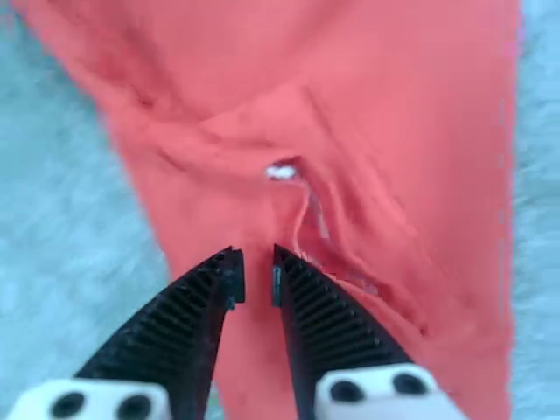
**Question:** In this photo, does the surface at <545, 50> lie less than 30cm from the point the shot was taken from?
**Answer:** yes

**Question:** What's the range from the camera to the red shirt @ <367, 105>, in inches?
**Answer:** 5.1in

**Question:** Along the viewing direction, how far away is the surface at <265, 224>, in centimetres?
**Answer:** 14.1cm

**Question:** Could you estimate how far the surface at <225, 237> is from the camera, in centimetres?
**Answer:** 14.3cm

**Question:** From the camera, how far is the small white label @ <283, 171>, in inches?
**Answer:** 5.3in

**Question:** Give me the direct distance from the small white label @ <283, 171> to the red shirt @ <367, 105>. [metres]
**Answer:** 0.035m

